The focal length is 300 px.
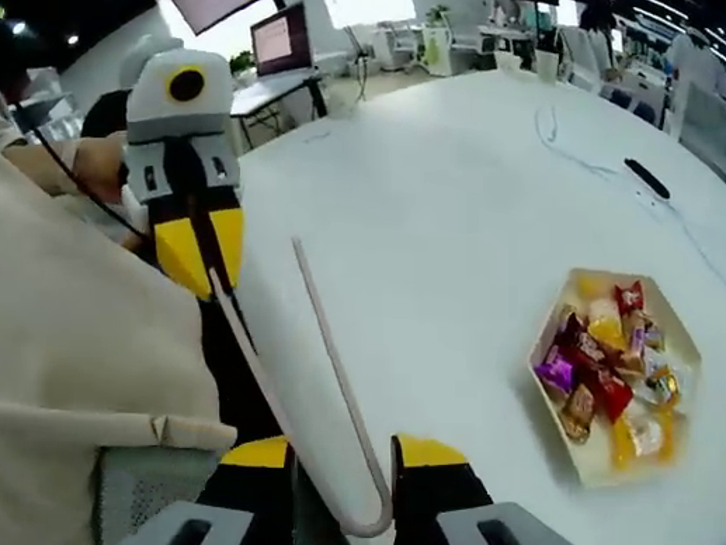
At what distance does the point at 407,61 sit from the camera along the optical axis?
3.629 meters

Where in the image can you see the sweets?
(600,371)

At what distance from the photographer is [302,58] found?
0.675 m

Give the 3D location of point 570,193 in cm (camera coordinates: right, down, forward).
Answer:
(30.1, -12.1, 34.2)

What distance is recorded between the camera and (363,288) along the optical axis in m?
0.308

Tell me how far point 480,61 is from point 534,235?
3.854 meters

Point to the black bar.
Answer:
[646,179]

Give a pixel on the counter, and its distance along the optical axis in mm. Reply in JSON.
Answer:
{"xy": [452, 202], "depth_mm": 368}

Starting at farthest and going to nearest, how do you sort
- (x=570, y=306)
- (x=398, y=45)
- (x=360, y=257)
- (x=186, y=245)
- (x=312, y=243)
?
1. (x=398, y=45)
2. (x=312, y=243)
3. (x=360, y=257)
4. (x=570, y=306)
5. (x=186, y=245)

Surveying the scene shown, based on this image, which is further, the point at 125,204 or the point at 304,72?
the point at 304,72

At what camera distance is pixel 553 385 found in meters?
0.187

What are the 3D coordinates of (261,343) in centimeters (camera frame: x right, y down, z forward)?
(-10.5, 7.3, 28.9)

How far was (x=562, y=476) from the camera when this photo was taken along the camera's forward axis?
14.9 cm

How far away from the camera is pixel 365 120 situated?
0.621 m

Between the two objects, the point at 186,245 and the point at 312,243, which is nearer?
the point at 186,245

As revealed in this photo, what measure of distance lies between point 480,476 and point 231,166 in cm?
28.4

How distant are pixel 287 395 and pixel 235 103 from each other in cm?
87.3

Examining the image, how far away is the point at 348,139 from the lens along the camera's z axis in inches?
22.02

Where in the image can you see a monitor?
[282, 42]

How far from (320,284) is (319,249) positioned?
5.6 centimetres

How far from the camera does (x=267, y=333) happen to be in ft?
0.969
